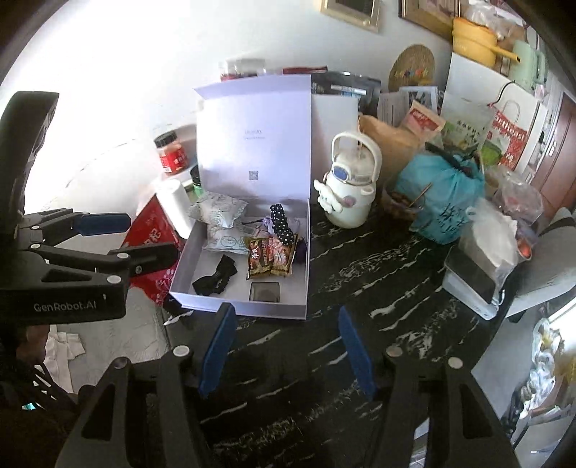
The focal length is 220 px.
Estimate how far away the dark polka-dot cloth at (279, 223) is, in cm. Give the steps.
Physical size ≈ 6.9 cm
Endpoints: (272, 205), (289, 246)
Size in the image = √((289 − 272)² + (246 − 205)²) = 44 px
Depth = focal length × physical size / size in the image = 220 × 6.9 / 44 = 34.5 cm
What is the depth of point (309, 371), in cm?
25.6
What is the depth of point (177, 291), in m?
0.295
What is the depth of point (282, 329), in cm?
29.4
